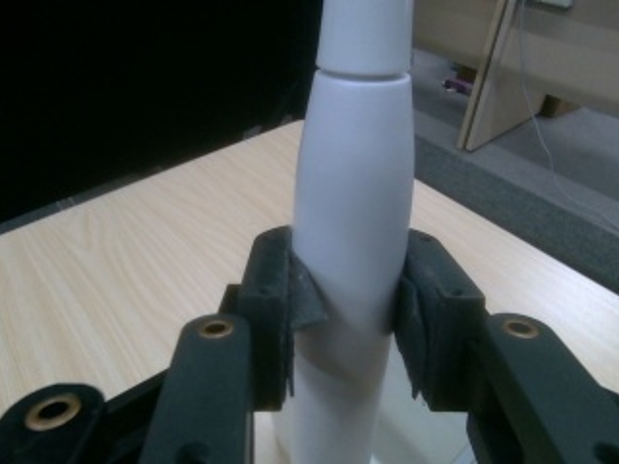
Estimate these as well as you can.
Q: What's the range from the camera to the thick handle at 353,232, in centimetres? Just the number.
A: 8.2
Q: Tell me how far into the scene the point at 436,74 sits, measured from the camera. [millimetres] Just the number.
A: 2078
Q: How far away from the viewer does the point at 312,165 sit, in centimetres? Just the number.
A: 8.1
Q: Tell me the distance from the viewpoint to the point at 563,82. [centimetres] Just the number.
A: 125.7
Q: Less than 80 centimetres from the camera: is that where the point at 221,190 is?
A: yes
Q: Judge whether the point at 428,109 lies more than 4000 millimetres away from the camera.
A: no
